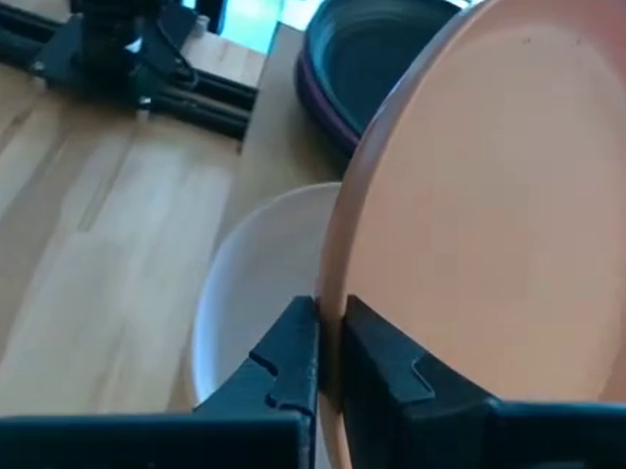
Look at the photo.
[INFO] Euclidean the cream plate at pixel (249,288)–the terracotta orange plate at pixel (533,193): 13 centimetres
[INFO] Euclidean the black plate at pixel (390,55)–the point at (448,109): 24 centimetres
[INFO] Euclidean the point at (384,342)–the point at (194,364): 11 centimetres
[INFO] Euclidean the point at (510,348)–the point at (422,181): 7 centimetres
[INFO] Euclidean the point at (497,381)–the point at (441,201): 7 centimetres
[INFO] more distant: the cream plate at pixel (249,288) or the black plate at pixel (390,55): the black plate
